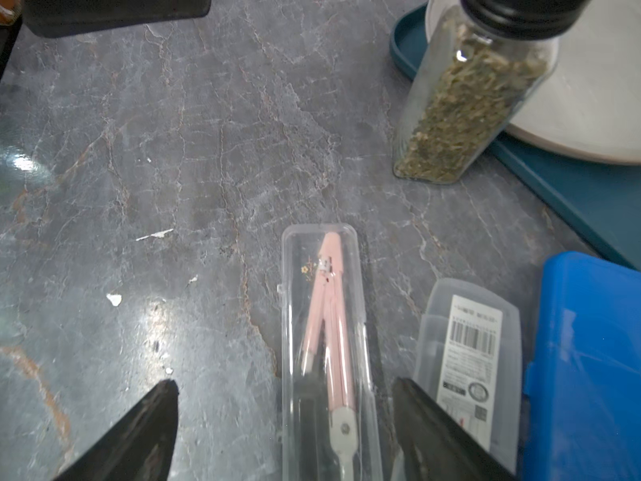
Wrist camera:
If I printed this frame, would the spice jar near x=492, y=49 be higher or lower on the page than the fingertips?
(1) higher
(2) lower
1
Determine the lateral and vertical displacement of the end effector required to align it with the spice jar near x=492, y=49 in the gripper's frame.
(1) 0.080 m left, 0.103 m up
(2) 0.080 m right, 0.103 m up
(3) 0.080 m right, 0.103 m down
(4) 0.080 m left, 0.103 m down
2
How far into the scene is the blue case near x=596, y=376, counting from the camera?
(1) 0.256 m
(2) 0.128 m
2
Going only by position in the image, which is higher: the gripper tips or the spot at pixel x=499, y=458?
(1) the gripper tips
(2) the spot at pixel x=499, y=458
1
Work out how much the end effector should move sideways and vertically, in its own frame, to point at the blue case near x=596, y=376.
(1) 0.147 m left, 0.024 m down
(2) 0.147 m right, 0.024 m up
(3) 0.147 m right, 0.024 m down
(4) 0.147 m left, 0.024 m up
3
